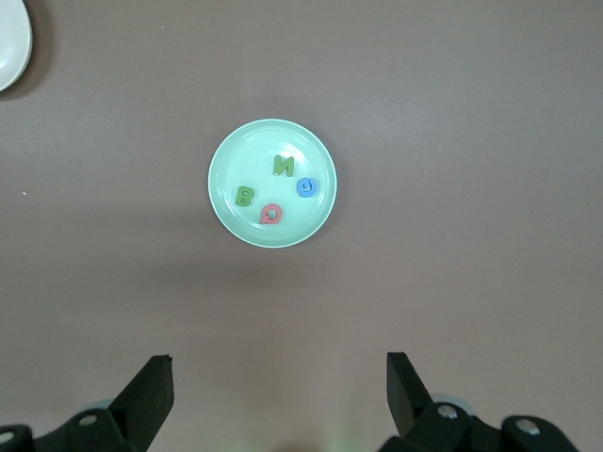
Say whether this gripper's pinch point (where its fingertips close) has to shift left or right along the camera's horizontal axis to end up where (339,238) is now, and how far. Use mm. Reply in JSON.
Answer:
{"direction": "right", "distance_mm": 70}

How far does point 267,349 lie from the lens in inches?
25.12

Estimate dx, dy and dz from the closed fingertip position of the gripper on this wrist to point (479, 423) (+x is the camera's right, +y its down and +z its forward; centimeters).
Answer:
(6.2, -0.3, -5.9)

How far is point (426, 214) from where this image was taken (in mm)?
589

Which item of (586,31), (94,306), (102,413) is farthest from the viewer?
(94,306)

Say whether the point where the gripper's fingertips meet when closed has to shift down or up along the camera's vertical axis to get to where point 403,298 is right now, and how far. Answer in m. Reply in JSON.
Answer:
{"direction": "down", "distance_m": 0.059}

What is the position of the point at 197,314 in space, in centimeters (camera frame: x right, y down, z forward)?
(-18.4, 15.1, 62.9)

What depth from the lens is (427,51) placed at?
0.546 meters

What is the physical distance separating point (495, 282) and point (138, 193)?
60.8 cm

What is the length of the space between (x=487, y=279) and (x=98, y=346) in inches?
27.01

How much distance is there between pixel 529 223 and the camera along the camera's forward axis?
23.14 inches

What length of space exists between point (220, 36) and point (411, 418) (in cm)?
58.0

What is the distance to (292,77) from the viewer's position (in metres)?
0.557

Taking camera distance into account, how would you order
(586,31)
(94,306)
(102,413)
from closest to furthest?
1. (102,413)
2. (586,31)
3. (94,306)

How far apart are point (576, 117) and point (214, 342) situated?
0.691m

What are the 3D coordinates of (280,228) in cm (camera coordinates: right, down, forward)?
(-3.8, 0.1, 59.3)

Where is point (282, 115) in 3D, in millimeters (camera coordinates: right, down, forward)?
(-33, -175, 567)

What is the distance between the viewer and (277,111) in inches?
22.29

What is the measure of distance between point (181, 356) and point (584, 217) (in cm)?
71.7

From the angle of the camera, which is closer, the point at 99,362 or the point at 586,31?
the point at 586,31

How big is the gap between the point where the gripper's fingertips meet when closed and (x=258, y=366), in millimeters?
520

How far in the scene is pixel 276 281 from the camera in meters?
0.615

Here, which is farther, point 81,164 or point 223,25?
point 81,164

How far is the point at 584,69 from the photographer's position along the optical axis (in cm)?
54.4

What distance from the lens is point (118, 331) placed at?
0.639 m

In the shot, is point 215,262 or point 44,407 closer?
point 215,262

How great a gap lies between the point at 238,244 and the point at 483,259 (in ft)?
1.332
